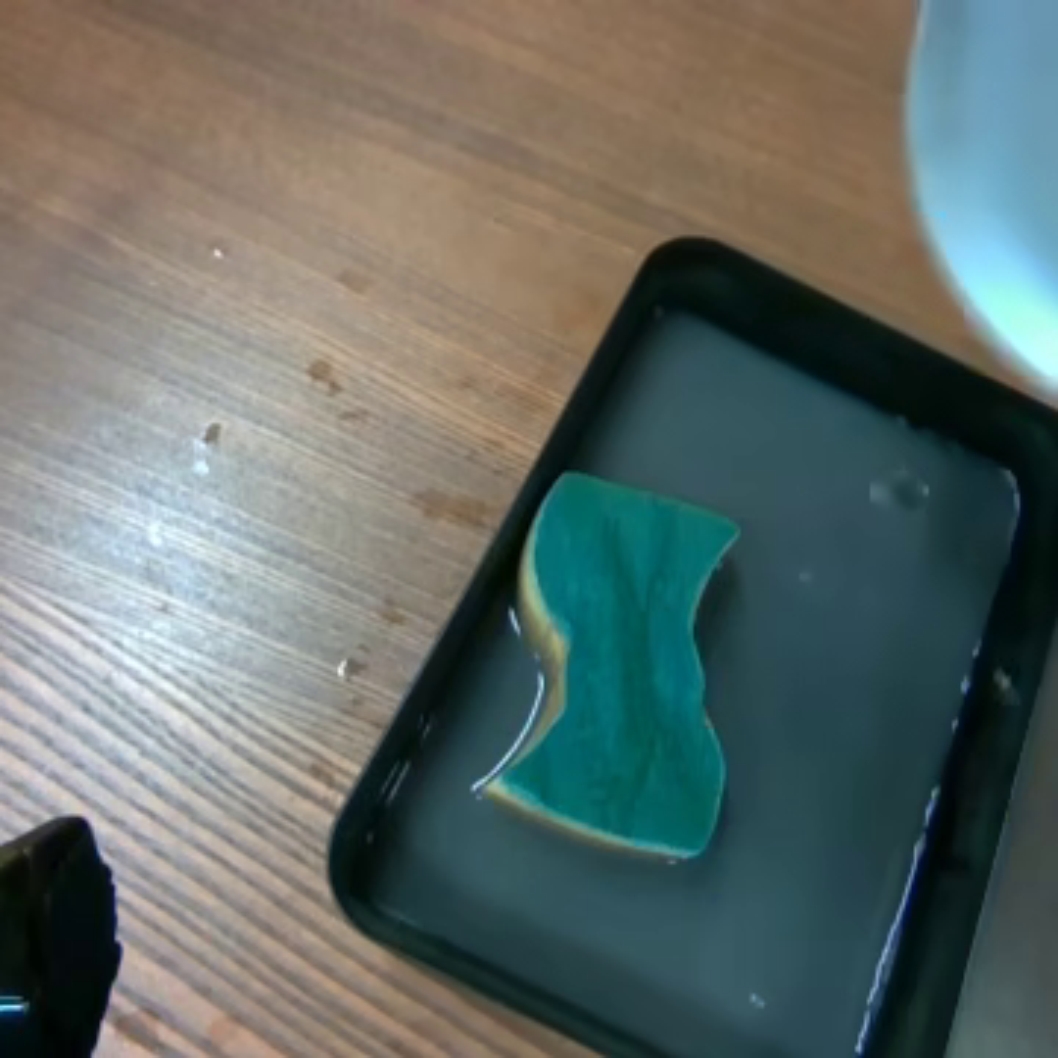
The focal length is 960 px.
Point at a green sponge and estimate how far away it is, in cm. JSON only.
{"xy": [609, 774], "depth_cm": 29.4}
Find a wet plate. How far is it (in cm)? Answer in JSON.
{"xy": [897, 480], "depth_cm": 38.1}
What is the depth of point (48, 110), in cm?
38.4
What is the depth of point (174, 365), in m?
0.350
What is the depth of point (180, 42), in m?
0.408
